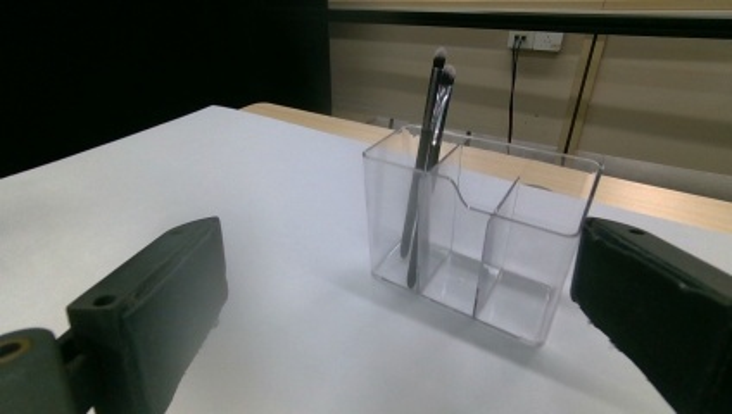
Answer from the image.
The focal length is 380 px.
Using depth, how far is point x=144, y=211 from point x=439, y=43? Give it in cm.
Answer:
135.6 centimetres
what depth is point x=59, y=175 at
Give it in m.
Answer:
0.460 metres
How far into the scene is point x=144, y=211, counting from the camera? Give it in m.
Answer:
0.379 metres
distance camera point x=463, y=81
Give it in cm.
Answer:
148.0 centimetres
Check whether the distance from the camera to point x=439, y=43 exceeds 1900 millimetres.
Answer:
No
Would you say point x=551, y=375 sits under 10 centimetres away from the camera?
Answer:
No
